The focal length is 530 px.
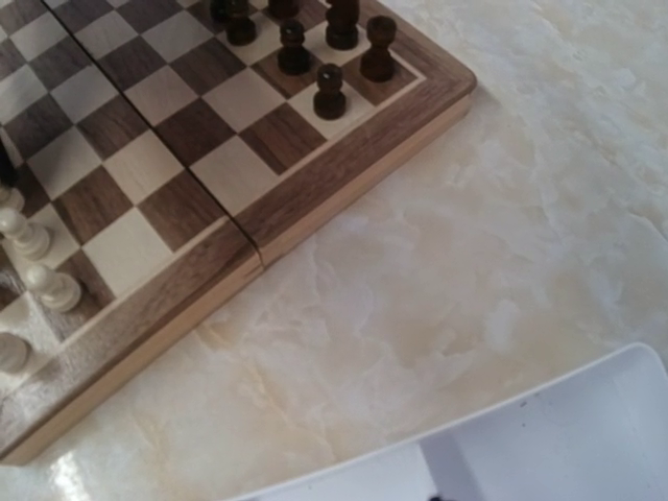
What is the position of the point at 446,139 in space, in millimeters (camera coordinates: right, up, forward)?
(62, 58, 273)

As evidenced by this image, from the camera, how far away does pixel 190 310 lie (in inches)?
8.47

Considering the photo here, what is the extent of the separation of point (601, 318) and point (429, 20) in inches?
7.91

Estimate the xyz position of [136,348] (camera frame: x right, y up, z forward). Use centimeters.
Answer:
(-7.7, -3.9, 20.4)

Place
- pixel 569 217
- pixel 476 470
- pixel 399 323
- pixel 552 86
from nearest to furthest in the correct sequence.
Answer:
pixel 476 470 → pixel 399 323 → pixel 569 217 → pixel 552 86

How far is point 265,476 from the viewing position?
20.7 centimetres

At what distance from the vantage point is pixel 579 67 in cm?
29.7

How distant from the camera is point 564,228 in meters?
0.253

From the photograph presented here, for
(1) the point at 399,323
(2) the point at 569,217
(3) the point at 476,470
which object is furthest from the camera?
(2) the point at 569,217

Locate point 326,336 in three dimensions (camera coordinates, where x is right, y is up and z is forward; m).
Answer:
(-0.001, -0.037, 0.231)

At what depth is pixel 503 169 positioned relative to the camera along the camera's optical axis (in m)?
0.266

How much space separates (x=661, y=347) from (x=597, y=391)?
4.3 centimetres

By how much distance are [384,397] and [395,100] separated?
138 millimetres

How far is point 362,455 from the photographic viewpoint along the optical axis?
0.210 metres

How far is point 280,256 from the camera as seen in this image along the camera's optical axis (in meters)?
0.241

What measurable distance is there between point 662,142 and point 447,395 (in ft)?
0.650

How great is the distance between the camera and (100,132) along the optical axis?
243 millimetres

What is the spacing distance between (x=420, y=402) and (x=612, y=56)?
24.8 cm

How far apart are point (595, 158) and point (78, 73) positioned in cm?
28.1

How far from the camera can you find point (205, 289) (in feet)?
0.698

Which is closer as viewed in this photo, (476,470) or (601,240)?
(476,470)

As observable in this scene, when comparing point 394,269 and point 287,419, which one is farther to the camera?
point 394,269

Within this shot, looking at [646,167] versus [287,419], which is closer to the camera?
[287,419]
